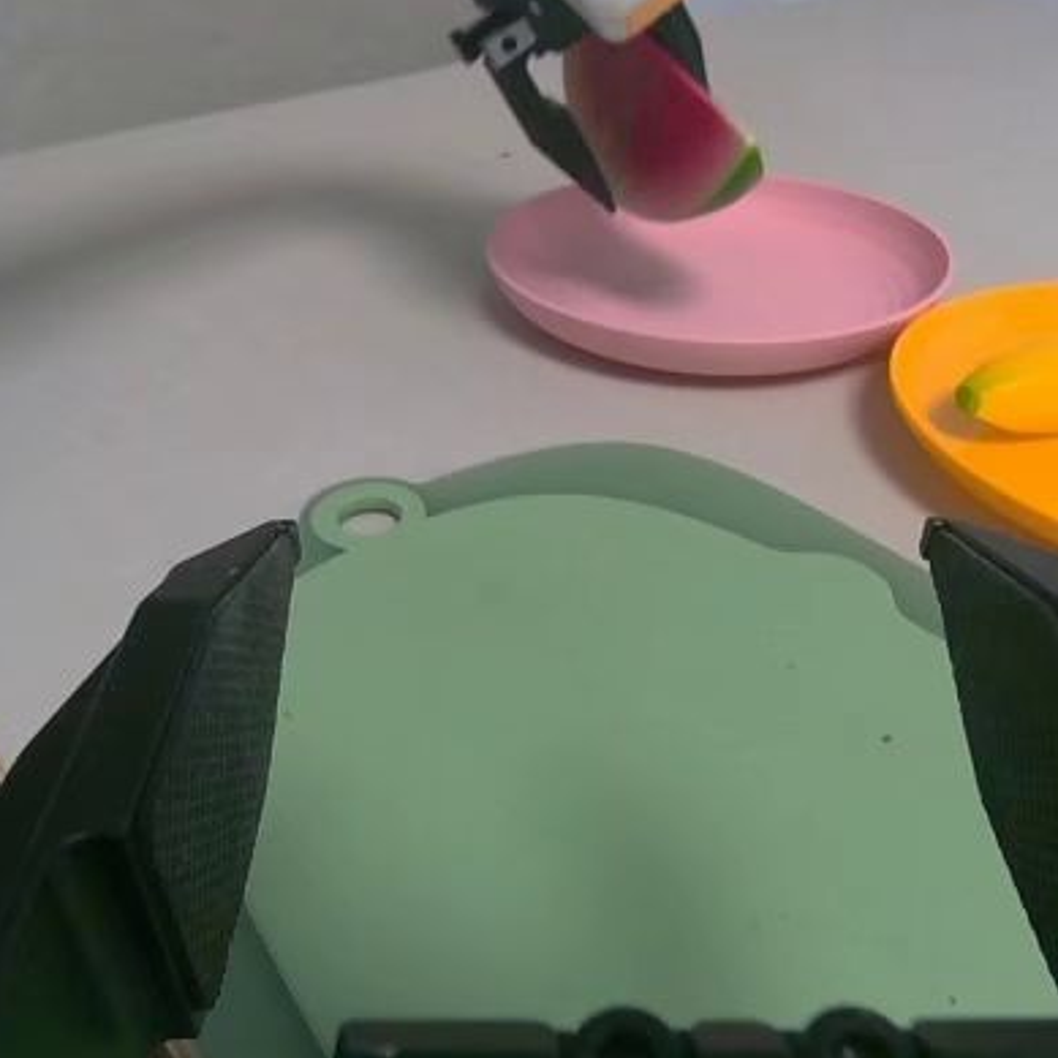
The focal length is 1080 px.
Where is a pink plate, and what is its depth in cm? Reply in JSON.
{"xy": [806, 276], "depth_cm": 46.0}
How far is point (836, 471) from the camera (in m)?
0.35
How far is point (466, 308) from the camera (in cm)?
45.7
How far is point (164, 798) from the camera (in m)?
0.08
